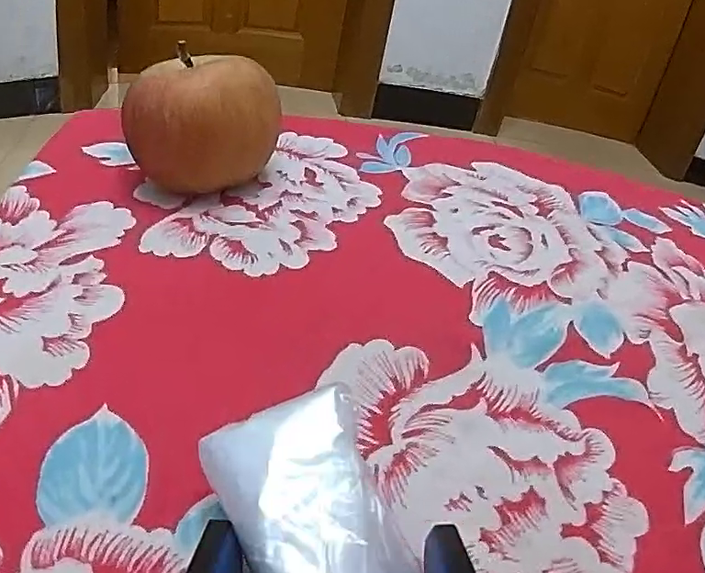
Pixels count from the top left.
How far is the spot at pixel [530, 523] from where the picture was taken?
14.5 centimeters

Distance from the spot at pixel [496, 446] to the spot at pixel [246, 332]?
8.9 centimeters

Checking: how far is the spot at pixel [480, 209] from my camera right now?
28.1 centimeters

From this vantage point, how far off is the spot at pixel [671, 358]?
21.7 centimeters

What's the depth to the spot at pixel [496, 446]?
16.5 centimeters

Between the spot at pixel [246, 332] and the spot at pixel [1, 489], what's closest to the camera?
the spot at pixel [1, 489]

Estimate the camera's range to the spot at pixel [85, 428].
14.5 centimeters

